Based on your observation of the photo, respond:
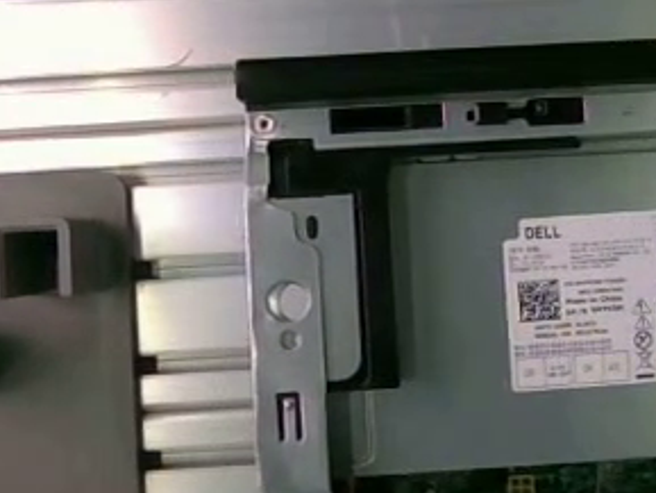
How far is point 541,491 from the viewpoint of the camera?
35.9cm

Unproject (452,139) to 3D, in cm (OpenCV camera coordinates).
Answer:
(3.0, -2.5, 21.2)

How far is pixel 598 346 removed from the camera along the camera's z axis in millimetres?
219

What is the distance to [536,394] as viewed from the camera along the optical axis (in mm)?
220

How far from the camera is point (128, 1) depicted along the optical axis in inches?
15.33

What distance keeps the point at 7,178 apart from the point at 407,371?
23.6 centimetres

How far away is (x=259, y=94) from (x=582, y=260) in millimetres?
88

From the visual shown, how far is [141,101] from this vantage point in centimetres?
39.0

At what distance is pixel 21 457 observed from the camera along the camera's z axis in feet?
1.276

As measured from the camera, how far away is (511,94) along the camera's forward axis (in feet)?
0.689

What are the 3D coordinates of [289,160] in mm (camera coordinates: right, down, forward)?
(-9, -21, 214)

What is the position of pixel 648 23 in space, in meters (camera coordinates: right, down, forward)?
(0.138, -0.096, 0.372)

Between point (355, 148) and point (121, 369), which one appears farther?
point (121, 369)

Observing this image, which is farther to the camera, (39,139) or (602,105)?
(39,139)

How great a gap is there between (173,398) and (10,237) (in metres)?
0.095

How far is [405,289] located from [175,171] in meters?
0.192

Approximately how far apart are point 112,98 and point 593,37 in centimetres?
20.7

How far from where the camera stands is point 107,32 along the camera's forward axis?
390 millimetres

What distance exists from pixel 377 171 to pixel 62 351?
0.727 ft

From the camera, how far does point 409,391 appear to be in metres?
0.222

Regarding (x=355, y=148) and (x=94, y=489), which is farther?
(x=94, y=489)
